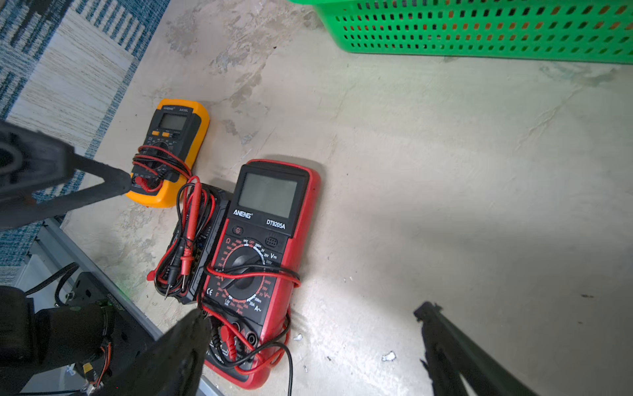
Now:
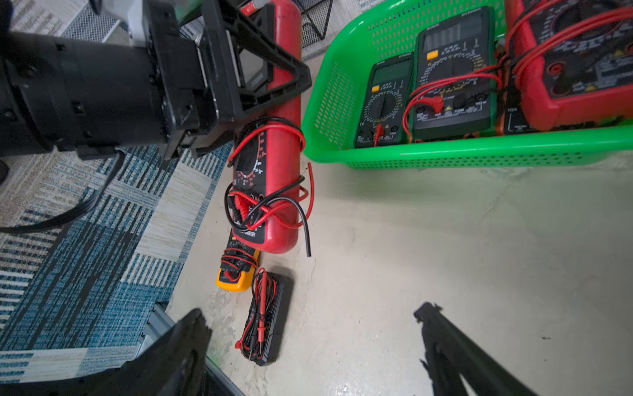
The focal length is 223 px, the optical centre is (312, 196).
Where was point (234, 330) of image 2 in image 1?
[154, 256]
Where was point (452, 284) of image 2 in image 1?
[467, 219]
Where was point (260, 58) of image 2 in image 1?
out of view
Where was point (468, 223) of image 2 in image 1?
[505, 139]
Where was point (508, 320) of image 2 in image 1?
[539, 270]
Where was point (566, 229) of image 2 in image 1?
out of view
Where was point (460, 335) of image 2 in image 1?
on the gripper
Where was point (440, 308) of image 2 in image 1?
[445, 248]
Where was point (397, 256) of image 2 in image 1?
[393, 177]
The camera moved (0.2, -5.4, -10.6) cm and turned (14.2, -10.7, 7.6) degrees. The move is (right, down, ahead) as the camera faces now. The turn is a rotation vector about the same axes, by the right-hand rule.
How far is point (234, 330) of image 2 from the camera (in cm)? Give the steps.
Same point in image 1: (154, 256)
Lens distortion: small, but non-square pixels can throw off triangulation
Depth ≈ 41.7 cm
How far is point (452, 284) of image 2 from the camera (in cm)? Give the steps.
Same point in image 1: (467, 219)
Lens distortion: small
Corrected for the turn = (467, 219) rotated by (-14.2, 10.7, -7.6) degrees = (556, 258)
Parallax in x = 556 - 452 = 104 px
Pixels from centre = 556 - 312 = 244 px
Depth = (focal length × move right - pixels from centre × move ahead) / parallax = (223 × 0.2 - 244 × (-10.6)) / 104 = (44.6 - (-2586.4)) / 104 = 2631 / 104 = 25.3 cm
